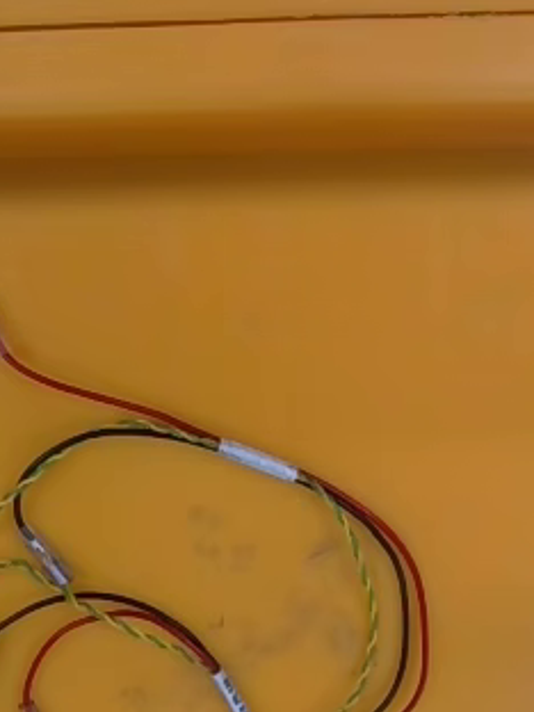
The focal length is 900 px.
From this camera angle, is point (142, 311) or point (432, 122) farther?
point (142, 311)

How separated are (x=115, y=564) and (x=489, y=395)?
4.60 inches

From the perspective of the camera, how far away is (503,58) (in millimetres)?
179

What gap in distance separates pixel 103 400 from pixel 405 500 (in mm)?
90

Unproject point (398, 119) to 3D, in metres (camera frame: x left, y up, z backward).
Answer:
(-0.026, 0.046, -0.192)

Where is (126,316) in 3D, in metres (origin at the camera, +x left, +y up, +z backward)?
(0.038, 0.010, -0.246)

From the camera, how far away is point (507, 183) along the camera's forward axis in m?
0.247

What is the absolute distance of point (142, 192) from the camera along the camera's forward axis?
24.1 cm

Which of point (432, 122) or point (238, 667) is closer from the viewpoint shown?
point (432, 122)

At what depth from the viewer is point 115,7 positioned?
174 millimetres

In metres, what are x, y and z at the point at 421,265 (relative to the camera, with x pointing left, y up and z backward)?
(-0.040, 0.023, -0.248)

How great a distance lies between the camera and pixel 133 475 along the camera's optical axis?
0.831ft

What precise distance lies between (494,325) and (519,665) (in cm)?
10.5

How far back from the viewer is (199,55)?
0.176 m

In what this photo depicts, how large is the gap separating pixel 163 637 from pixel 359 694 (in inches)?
2.51

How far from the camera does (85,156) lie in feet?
0.774

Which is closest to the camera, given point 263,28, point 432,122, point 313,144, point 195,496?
point 263,28

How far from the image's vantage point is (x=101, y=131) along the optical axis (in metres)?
0.192

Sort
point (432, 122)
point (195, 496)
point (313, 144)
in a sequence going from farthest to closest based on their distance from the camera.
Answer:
1. point (195, 496)
2. point (313, 144)
3. point (432, 122)

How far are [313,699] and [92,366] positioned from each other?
0.402ft

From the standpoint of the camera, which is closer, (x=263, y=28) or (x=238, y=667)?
(x=263, y=28)

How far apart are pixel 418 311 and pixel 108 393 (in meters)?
0.087

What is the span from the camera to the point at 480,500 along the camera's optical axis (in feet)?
0.855
